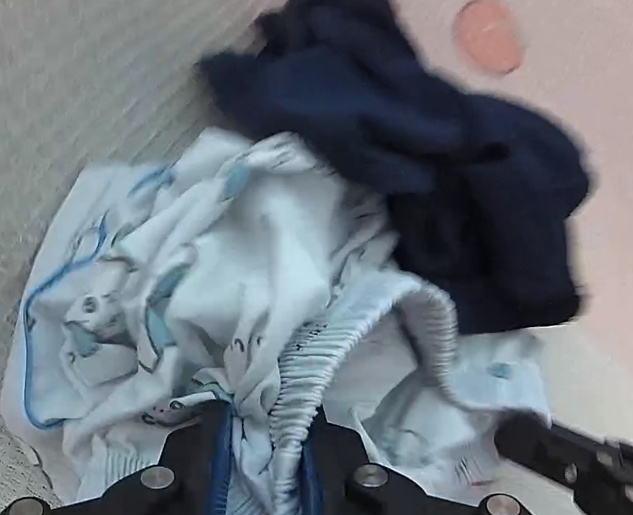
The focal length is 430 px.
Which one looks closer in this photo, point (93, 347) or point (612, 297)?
point (93, 347)

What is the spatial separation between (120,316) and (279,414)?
0.05 metres

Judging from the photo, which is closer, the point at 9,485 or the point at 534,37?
the point at 9,485

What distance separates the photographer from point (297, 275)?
10.7cm

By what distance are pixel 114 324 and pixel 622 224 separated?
414 mm

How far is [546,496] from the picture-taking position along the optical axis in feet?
0.66

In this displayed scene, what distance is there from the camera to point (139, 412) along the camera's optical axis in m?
0.10

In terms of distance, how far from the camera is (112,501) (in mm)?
62

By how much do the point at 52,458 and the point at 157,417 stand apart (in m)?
0.06

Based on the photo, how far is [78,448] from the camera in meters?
0.10

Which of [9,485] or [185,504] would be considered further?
[9,485]

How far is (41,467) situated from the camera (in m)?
0.12

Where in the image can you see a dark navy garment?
(410, 124)

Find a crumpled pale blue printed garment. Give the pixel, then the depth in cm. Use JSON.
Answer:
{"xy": [198, 273], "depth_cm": 10.8}

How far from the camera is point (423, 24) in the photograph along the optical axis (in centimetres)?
31.0

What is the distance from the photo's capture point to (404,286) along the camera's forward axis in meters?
0.11

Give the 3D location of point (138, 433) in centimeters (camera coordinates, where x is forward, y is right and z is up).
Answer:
(10.3, -4.8, -4.8)

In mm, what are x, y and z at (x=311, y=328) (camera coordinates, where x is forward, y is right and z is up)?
(106, -1, -17)

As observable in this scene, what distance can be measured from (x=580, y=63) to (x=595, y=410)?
28.4 cm
